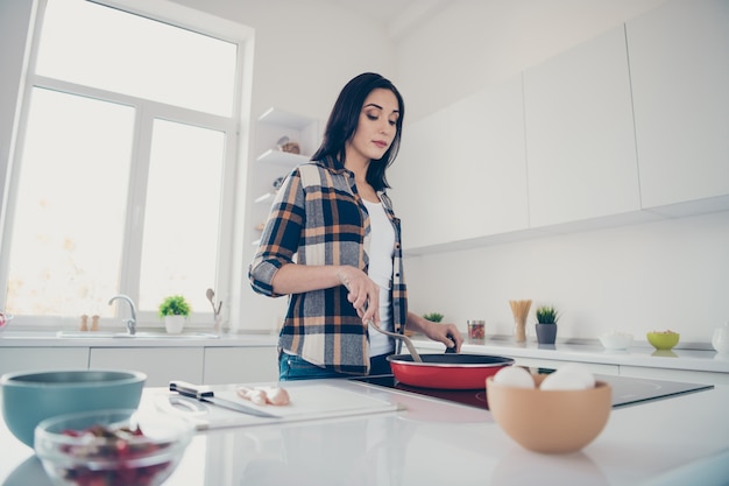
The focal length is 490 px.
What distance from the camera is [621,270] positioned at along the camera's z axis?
91.7 inches

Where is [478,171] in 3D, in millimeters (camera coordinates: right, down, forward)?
(630, -394, 2693)

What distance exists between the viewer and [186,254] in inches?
125

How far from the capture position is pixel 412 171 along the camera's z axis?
3154mm

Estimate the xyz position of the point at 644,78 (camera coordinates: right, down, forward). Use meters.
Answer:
(1.14, -0.67, 1.98)

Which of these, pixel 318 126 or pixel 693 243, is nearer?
pixel 693 243

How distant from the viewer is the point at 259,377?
2.56 metres

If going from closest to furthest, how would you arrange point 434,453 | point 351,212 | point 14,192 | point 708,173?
point 434,453, point 351,212, point 708,173, point 14,192

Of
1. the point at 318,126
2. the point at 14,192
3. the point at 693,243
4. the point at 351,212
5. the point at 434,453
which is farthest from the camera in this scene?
the point at 318,126

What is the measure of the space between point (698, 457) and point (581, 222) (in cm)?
189

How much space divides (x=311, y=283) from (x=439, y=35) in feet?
10.3

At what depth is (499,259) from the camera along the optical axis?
295 centimetres

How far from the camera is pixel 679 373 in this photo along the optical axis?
63.0 inches

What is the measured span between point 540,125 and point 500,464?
2.20 meters

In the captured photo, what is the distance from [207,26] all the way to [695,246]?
3.19m

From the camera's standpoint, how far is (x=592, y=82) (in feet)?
7.13

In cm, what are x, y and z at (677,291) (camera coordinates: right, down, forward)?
(136, 21, 211)

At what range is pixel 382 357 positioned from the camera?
1268 mm

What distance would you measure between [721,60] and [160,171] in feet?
9.69

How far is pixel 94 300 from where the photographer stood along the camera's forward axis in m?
2.82

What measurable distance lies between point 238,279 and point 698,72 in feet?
8.58

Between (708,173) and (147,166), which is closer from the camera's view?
(708,173)

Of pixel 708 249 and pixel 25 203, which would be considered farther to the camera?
pixel 25 203
